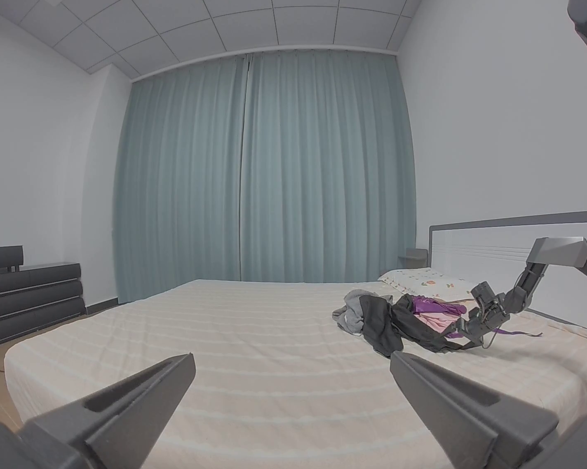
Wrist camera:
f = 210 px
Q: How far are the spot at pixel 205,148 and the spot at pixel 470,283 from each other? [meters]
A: Around 2.46 m.
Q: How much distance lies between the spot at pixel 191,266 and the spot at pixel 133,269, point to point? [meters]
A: Around 0.79 m.
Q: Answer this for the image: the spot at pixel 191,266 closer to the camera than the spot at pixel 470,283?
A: No.
